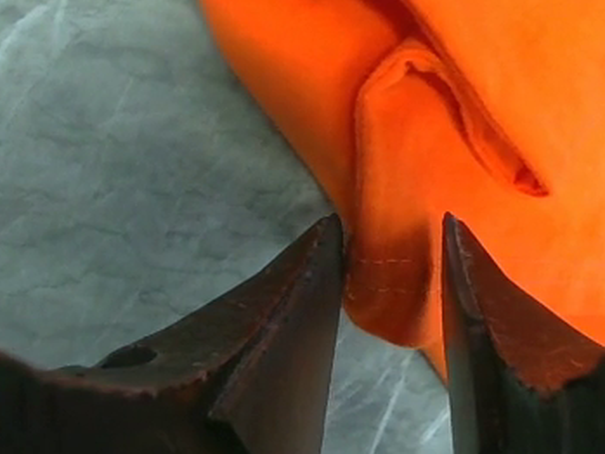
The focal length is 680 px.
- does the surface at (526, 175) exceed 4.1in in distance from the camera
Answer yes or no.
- yes
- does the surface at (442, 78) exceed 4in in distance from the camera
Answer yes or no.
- yes
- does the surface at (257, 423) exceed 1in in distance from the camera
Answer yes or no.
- yes
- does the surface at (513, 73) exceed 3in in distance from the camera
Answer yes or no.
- yes
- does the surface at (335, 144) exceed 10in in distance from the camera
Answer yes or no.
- no
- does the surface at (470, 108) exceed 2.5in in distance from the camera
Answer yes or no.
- yes
